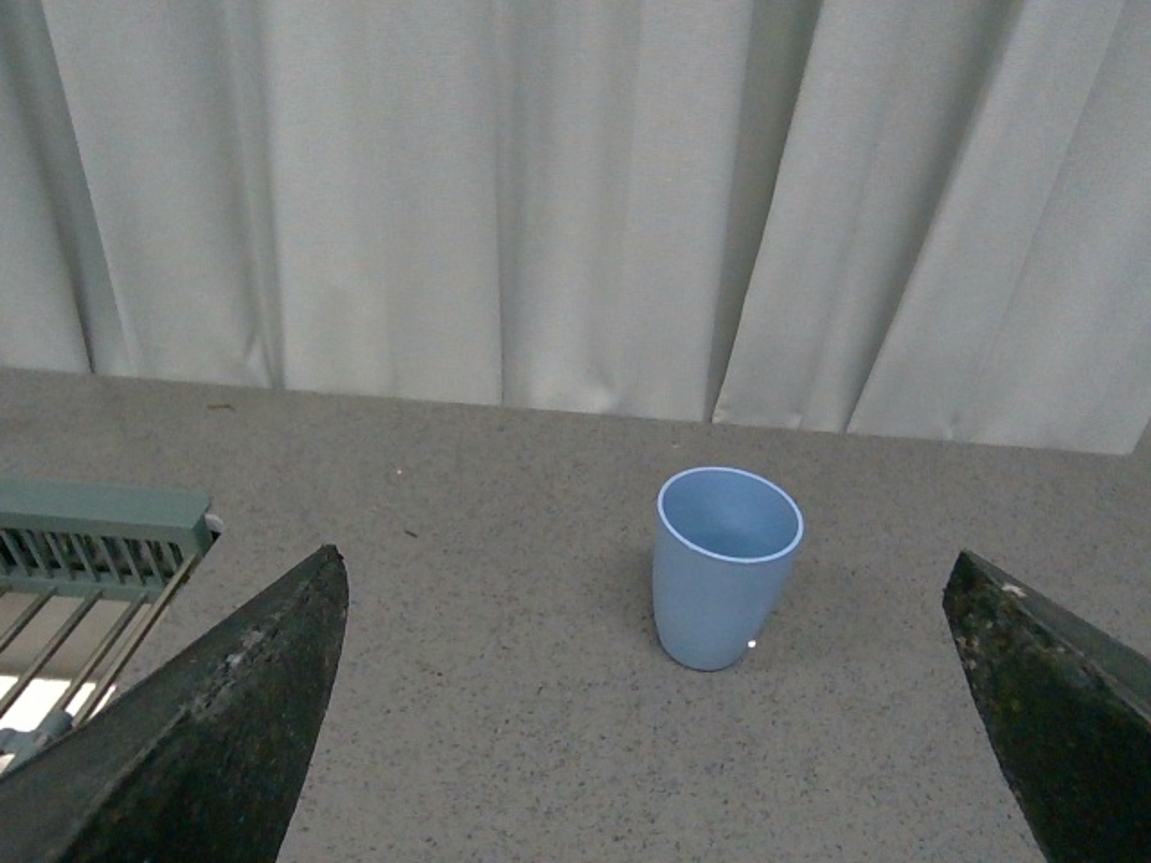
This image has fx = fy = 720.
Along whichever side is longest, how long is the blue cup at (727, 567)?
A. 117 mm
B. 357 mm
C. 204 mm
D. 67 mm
A. 117 mm
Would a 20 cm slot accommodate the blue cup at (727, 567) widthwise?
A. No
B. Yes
B. Yes
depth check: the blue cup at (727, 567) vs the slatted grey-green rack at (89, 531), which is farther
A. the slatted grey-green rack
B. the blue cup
A. the slatted grey-green rack
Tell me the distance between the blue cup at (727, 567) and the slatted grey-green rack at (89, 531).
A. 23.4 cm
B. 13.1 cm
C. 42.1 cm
C. 42.1 cm
